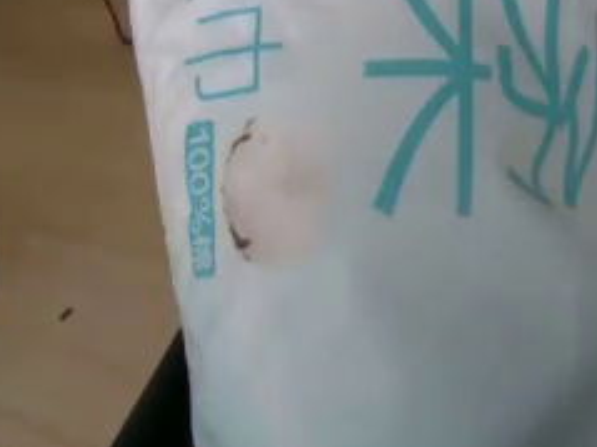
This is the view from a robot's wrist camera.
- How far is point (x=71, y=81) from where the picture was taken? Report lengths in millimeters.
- ~441 mm.
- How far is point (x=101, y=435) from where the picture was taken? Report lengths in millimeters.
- ~241 mm.
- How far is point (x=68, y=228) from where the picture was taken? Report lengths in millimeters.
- ~331 mm.
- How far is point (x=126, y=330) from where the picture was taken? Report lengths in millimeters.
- ~278 mm.
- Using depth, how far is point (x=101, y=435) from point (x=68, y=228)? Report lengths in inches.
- ~4.4 in.
